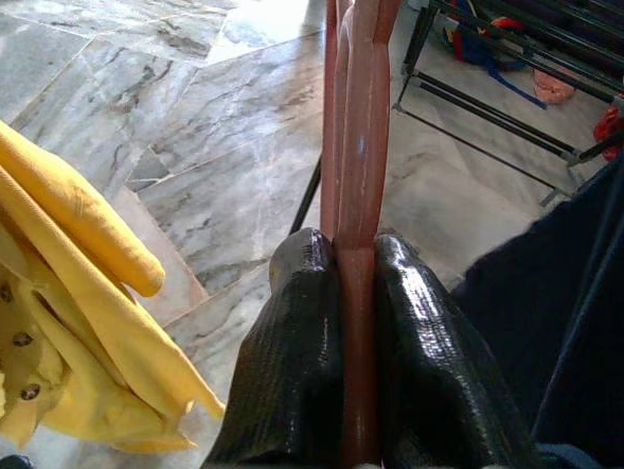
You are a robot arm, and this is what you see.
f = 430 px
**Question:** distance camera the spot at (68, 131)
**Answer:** Roughly 98.2 centimetres.

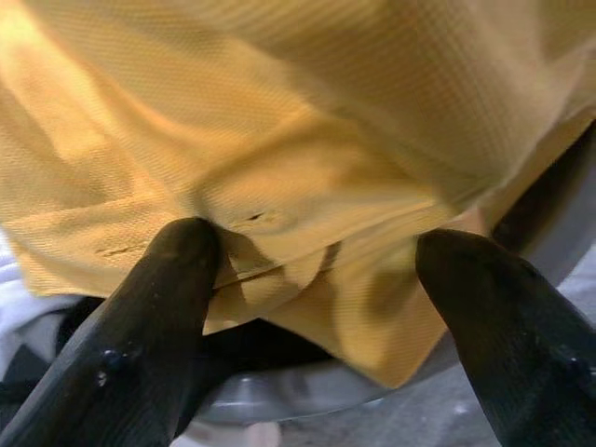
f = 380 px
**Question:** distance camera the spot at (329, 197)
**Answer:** Roughly 7.8 centimetres.

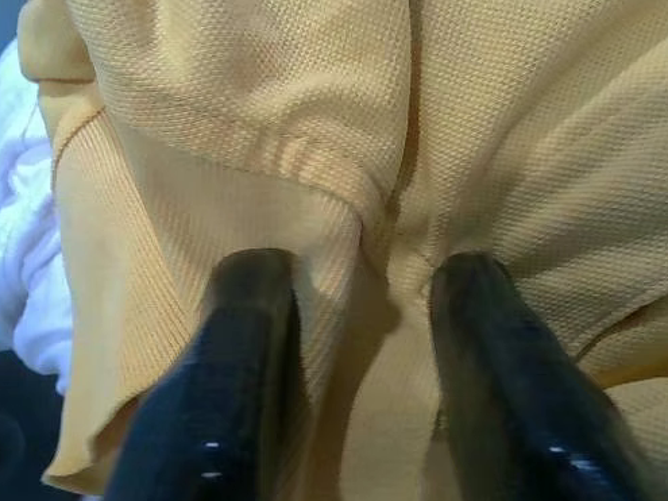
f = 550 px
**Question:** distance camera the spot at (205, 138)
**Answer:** Roughly 9.2 centimetres.

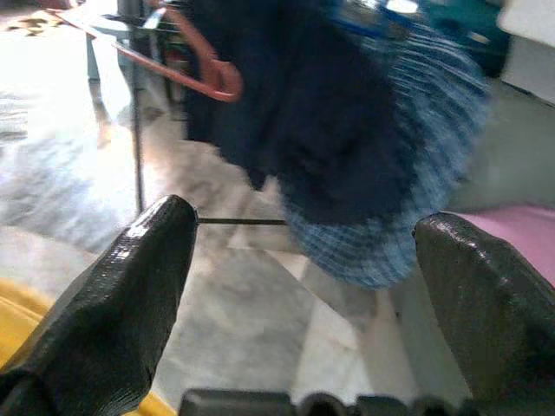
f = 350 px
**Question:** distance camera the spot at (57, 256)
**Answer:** Roughly 95.4 centimetres.

